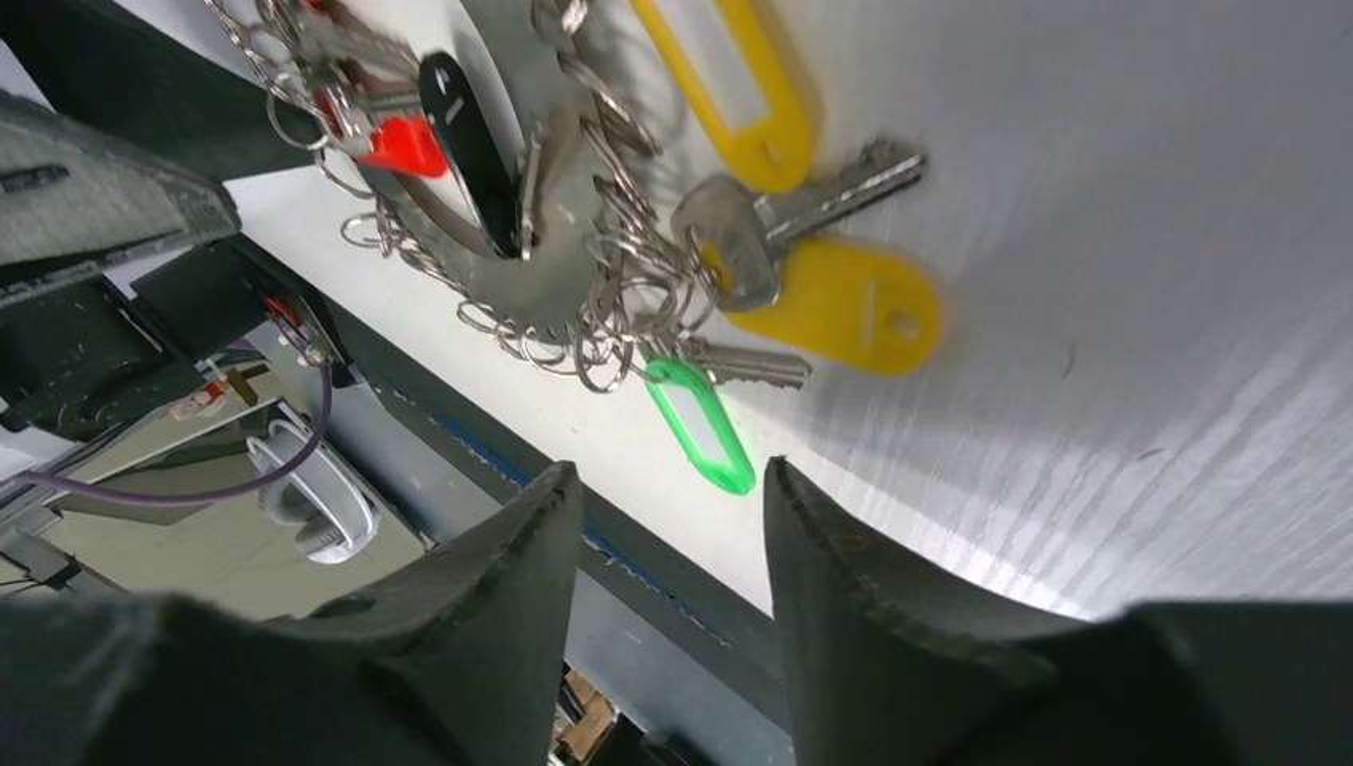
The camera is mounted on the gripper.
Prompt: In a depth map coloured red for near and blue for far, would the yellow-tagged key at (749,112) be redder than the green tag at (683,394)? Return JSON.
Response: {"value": "yes"}

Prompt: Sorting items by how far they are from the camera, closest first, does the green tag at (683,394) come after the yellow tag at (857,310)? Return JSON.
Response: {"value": "yes"}

